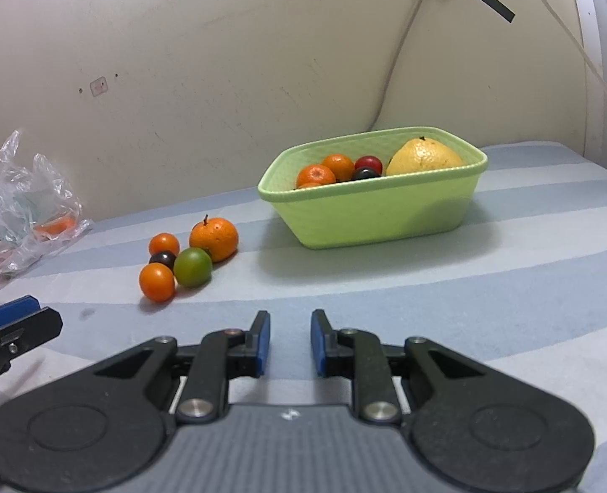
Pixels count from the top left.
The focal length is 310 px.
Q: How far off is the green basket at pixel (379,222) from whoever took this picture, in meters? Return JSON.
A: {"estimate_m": 0.208}
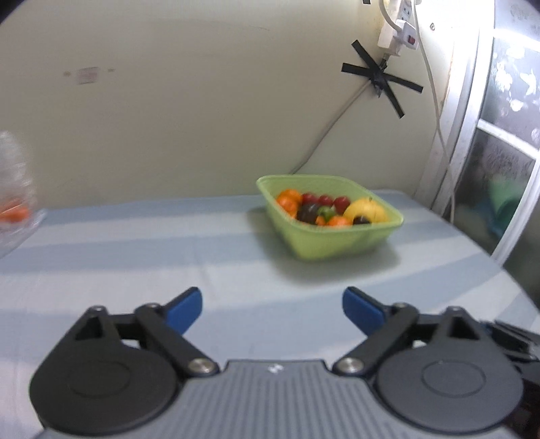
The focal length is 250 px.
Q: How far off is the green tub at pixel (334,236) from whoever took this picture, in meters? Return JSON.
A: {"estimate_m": 0.261}
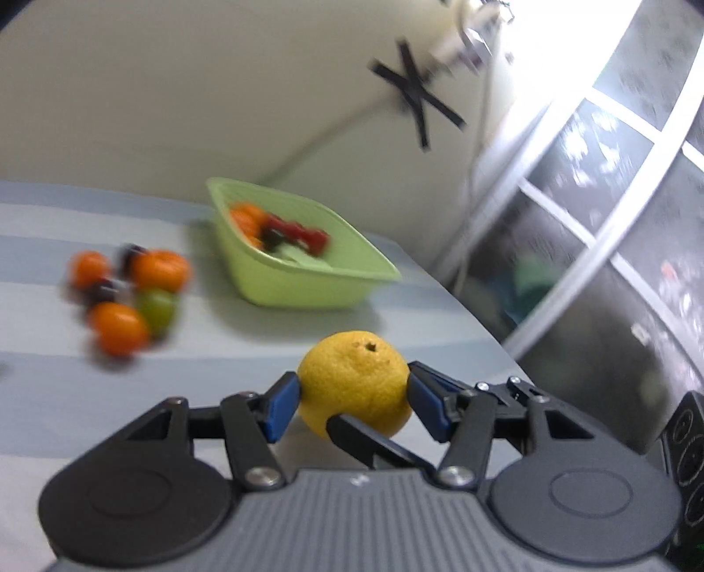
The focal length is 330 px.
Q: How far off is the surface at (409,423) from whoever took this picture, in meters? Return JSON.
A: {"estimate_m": 0.235}
